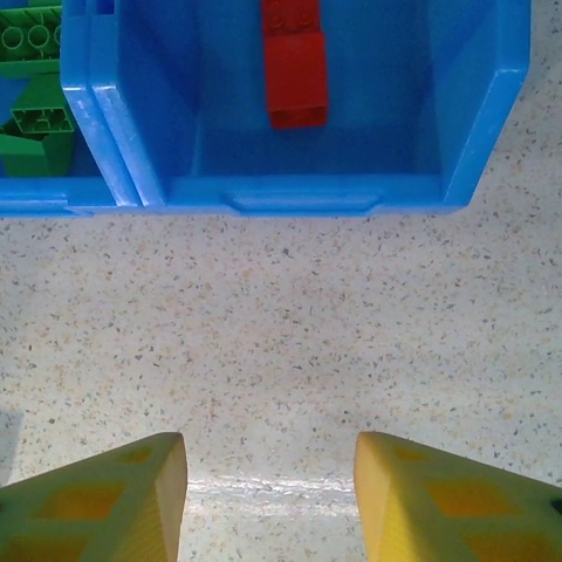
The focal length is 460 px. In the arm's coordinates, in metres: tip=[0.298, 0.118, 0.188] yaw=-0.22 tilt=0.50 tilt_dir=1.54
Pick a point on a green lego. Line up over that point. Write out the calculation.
Green lego: at (28, 155)
Where the gripper would land: (299, 353)
Error right in the image ≈ -0.150 m
Error up in the image ≈ 0.116 m
Image right, in the arm's axes = (cos(yaw), sin(yaw)) = (cos(-0.22), sin(-0.22)) = (0.976, -0.218)
Image up, in the arm's axes = (-sin(yaw), cos(yaw)) = (0.218, 0.976)
Move = error right × image right + error up × image up = -0.150 × (0.976, -0.218) + 0.116 × (0.218, 0.976) = (-0.121, 0.146) m
Goal = tip + move = (0.298, 0.118) + (-0.121, 0.146) = (0.177, 0.264) m
Distance to move = √((-0.121)² + 0.146²) = 0.190 m
Lined up before the move (within 0.02 m)? 0.190 ≥ 0.02, so no
